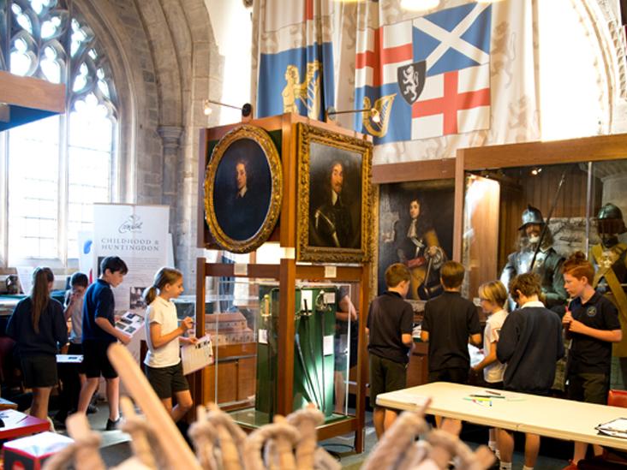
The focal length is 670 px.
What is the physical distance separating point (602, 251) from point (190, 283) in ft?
23.5

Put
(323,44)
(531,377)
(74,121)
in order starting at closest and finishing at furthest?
(531,377) < (323,44) < (74,121)

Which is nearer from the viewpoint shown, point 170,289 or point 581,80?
point 170,289

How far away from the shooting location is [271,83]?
362 inches

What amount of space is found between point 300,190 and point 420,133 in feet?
9.53

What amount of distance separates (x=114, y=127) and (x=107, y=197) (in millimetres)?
1183

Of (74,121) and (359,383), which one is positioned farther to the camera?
(74,121)

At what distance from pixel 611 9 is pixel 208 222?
8669 mm

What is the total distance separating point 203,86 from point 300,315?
22.8ft

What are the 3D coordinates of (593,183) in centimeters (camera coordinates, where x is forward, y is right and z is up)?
(551, 233, 43)

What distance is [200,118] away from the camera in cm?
1123

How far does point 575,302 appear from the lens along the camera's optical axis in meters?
4.86

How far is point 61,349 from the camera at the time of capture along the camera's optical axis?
702 centimetres

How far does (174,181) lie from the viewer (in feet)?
37.2

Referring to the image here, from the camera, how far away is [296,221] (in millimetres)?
4963

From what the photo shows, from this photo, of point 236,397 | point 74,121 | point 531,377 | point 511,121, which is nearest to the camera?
point 531,377

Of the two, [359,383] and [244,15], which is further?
[244,15]

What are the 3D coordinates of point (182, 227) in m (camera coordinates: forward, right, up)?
(11.21, -2.19, 0.13)

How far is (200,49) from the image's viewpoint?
11.2 metres

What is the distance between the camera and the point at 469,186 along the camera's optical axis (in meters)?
6.35

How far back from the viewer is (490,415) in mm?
3595

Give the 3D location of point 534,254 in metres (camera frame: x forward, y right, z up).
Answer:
(5.84, 1.95, -0.17)

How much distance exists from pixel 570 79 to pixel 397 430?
1138 cm
